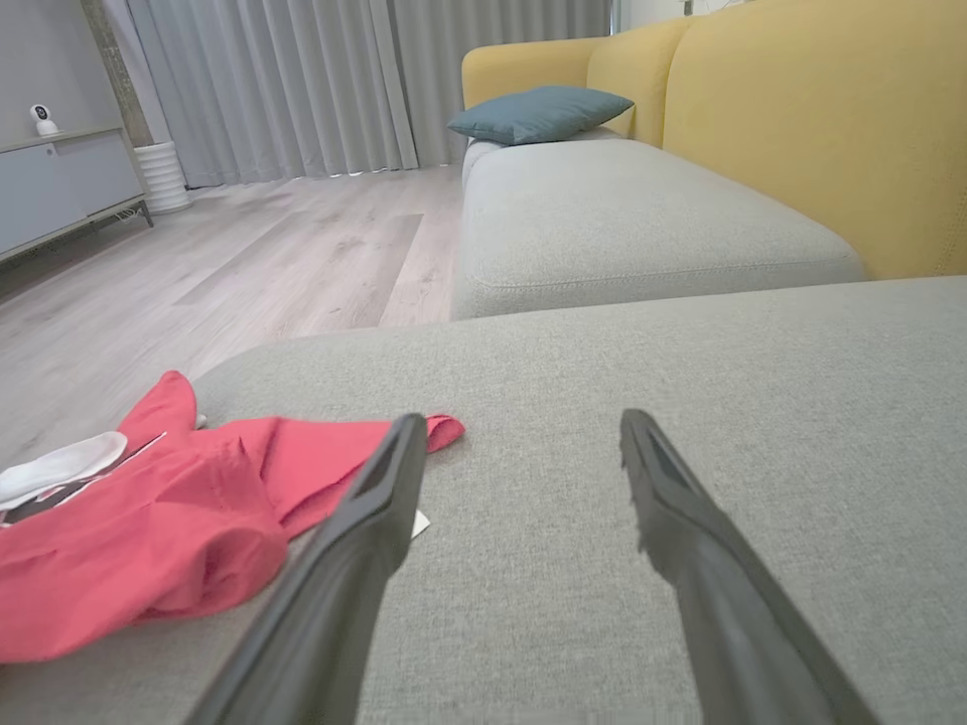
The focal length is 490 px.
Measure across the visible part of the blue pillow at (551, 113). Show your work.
Real size ~ 65.9 cm
Edge pixels: (448, 126), (633, 103)
Apparent size = sqrt((633 - 448)**2 + (126 - 103)**2) = 186 px
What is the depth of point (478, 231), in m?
0.802
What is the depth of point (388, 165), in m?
3.488
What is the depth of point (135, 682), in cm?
19.4
